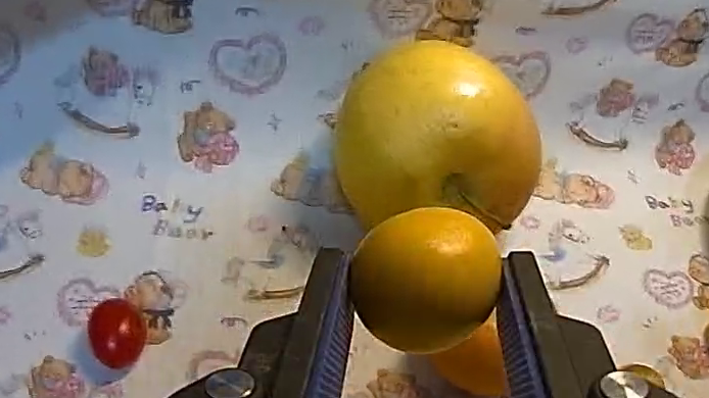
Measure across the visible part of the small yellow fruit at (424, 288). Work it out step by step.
True span ≈ 2.7 cm
Endpoints: (424, 207), (424, 353)
Apparent span = 353 - 207 = 146 px
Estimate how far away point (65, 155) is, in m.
0.278
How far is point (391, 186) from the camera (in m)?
0.243
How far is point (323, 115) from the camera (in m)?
0.306
